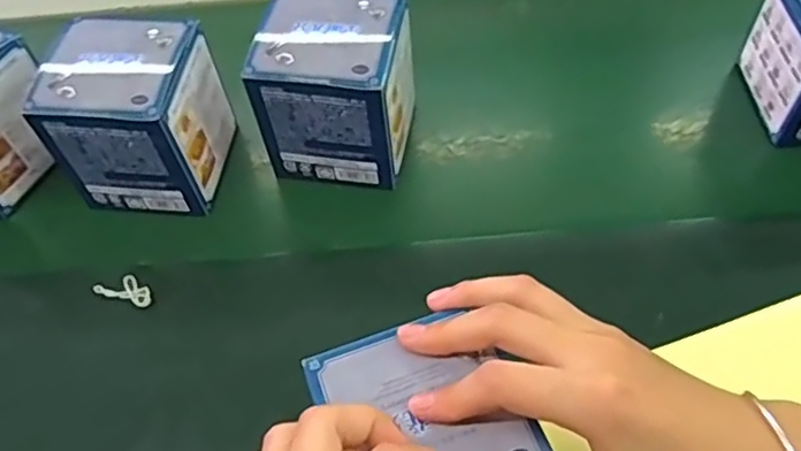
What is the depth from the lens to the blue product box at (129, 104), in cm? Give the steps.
Edges: (23, 115), (234, 115)
Actual size parallel to the image plane ≈ 13.0 cm
Size in the image = 234 - 23 = 211 px
Focal length ≈ 710 px
Distance from the camera = focal length × actual size / size in the image = 710 × 13.0 / 211 = 43.7 cm
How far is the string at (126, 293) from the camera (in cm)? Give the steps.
Edges: (94, 284), (153, 302)
Actual size parallel to the image plane ≈ 3.6 cm
Size in the image = √((153 - 94)² + (302 - 284)²) = 62 px
Distance from the camera = focal length × actual size / size in the image = 710 × 3.6 / 62 = 41.2 cm
